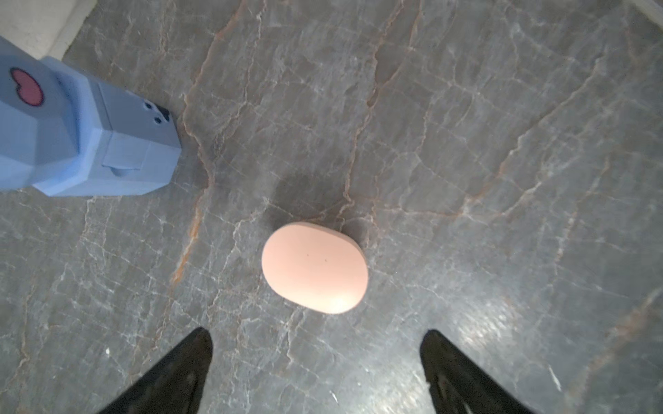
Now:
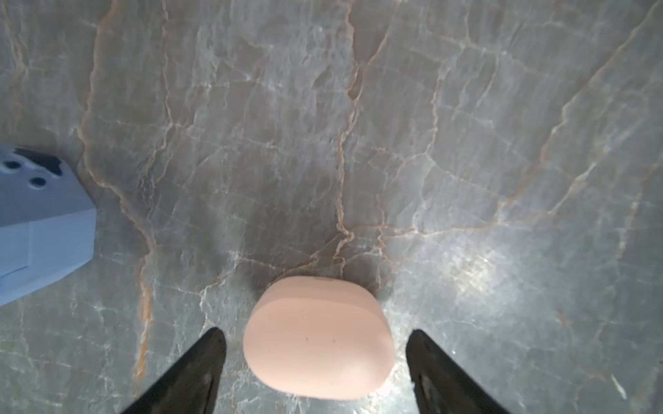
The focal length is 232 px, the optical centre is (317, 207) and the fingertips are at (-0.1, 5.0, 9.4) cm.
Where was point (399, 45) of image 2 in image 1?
[406, 77]
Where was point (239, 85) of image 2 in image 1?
[295, 85]
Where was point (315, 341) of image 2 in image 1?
[313, 260]
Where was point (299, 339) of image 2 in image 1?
[302, 257]
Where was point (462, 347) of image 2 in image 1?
[424, 311]
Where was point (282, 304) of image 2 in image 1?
[296, 228]
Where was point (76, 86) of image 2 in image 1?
[192, 68]
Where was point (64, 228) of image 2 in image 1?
[163, 153]
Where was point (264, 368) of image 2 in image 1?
[273, 274]
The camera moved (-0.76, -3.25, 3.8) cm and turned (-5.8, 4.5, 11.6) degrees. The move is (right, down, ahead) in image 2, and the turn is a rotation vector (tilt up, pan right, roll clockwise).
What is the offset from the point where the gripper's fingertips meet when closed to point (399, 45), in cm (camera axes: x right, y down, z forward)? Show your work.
Match in image 1: (406, 77)
Lens distortion: small
With the camera's turn undone = (406, 77) rotated by (5.8, -4.5, -11.6) degrees = (360, 33)
Disparity in x = 360 - 399 = -39 px
Pixels from centre = 360 - 317 = 43 px
Depth = (focal length * move right - pixels from centre * move ahead) / disparity = (232 * (-0.76) - 43 * 3.8) / (-39) = (-176.32 - 163.4) / (-39) = -339.72 / (-39) = 8.7 cm
Right of the camera ~ 3.1 cm
Down from the camera ~ -5.7 cm
Offset = (right, down, depth) - fingertips = (3.1, -5.7, 8.7) - (-0.1, 5.0, 9.4) = (3.2, -10.7, -0.7) cm
Between the fingers? no
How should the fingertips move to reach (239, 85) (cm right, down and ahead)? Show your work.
Match in image 1: (295, 85)
Lens distortion: small, but non-square pixels can throw off triangulation
Depth ~ 9.7 cm
Right of the camera ~ -3.3 cm
Down from the camera ~ -4.8 cm
Offset = (right, down, depth) - fingertips = (-3.3, -4.8, 9.7) - (-0.1, 5.0, 9.4) = (-3.2, -9.8, 0.3) cm
Between the fingers? no
